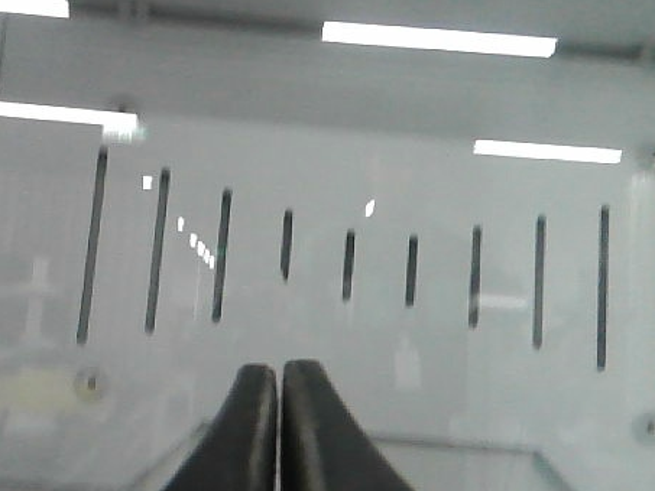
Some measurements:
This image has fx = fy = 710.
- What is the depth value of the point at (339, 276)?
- 109.6 centimetres.
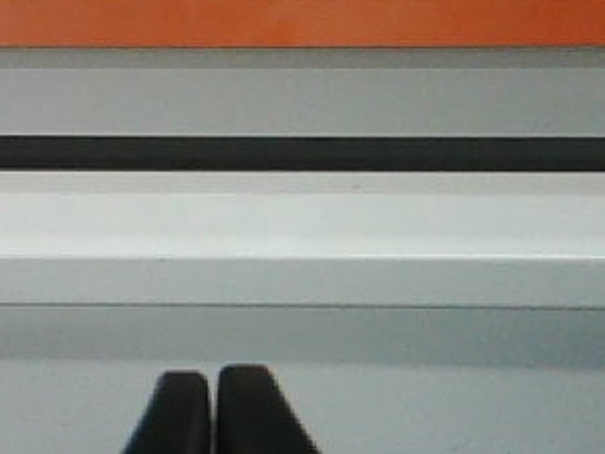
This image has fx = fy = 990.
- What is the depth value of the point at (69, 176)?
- 38.7 centimetres.
